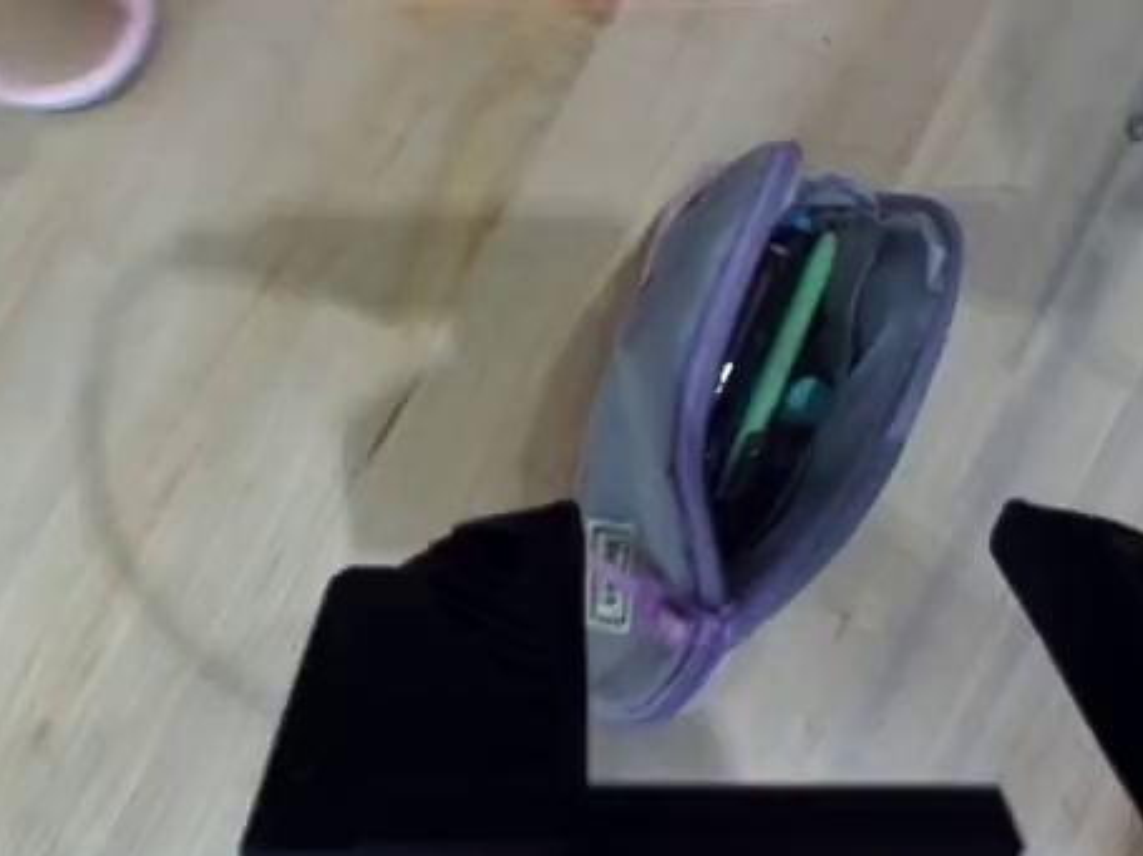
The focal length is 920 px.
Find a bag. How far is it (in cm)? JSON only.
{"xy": [686, 590], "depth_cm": 29.6}
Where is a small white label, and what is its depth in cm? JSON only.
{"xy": [608, 537], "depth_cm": 32.8}
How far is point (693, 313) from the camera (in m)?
0.295
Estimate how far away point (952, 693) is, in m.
0.414
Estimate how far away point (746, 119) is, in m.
0.380
